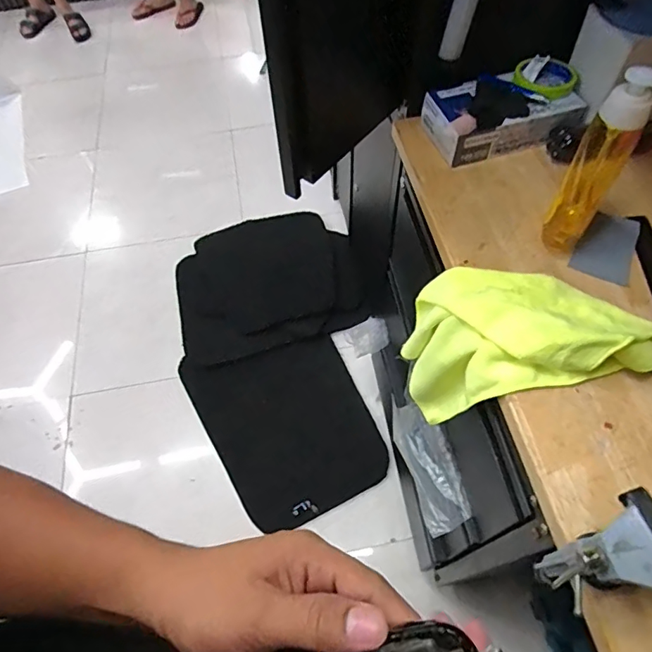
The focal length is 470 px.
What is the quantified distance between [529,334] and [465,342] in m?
0.08

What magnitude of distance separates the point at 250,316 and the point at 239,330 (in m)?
0.06

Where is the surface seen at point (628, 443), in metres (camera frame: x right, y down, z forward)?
(0.335, 0.130, 0.525)

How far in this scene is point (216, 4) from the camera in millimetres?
2229

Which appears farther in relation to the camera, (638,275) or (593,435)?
(638,275)

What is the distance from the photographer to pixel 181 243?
1684 millimetres

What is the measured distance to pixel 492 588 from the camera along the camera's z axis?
1.05 m

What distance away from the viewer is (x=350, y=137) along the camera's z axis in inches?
28.69

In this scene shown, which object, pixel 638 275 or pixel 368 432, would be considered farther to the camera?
pixel 368 432

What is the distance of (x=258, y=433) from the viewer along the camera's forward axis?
1423 millimetres

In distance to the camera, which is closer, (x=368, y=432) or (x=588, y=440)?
(x=588, y=440)

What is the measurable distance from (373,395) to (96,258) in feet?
3.70

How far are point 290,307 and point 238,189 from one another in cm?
68.7

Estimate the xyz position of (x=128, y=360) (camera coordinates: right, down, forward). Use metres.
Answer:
(-0.625, 0.108, 1.500)

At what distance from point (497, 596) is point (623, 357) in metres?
0.76

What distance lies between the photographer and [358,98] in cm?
66.7

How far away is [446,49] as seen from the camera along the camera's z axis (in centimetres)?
69.8

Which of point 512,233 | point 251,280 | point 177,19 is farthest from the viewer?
point 177,19

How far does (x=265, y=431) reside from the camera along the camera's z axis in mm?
1422

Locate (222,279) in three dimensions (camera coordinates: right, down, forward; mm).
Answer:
(-349, -158, 1596)

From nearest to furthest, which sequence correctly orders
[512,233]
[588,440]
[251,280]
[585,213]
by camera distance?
[588,440] → [585,213] → [512,233] → [251,280]

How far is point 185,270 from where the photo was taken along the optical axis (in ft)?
5.33

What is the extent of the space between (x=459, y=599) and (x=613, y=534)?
2.879 feet
